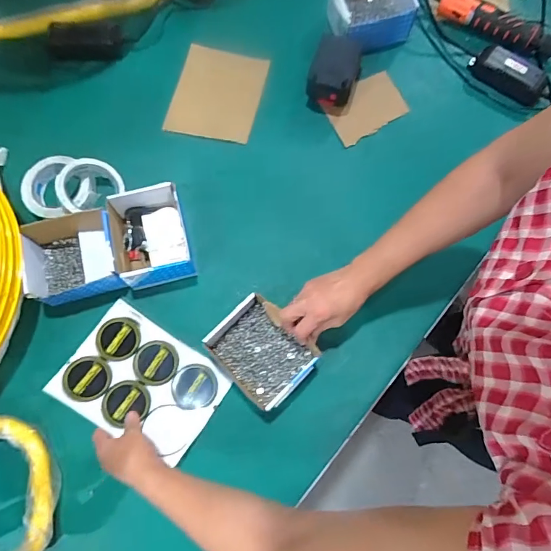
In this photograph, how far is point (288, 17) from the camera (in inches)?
30.44

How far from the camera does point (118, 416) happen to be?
1.909ft

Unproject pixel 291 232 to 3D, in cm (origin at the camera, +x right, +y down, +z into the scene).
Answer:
(2.9, -7.6, 73.0)

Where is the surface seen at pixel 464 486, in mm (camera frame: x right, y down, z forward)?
(595, 665, 1268)

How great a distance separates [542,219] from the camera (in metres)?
0.308

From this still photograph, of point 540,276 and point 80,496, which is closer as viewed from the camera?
point 540,276

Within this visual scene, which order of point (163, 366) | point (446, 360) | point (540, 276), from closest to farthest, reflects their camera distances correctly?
point (540, 276) < point (446, 360) < point (163, 366)

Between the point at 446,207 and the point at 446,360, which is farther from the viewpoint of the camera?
the point at 446,360

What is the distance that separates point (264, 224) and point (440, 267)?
0.305 metres

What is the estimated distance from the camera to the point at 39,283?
63.3 cm

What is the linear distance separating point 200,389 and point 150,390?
7.3cm

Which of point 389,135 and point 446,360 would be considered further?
point 389,135

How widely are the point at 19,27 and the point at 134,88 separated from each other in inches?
8.40

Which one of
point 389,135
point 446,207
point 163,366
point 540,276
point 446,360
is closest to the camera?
point 540,276

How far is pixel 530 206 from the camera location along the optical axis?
1.055 feet

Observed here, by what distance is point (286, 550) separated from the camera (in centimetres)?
33.8

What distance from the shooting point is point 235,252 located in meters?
0.706

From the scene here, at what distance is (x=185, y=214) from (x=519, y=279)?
1.640 ft

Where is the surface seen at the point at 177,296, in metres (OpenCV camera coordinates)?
(-0.154, 0.034, 0.648)

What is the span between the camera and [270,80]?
759 millimetres

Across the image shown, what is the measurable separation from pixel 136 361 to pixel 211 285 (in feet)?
0.532

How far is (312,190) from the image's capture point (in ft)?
2.367

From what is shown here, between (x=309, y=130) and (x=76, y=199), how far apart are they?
411mm
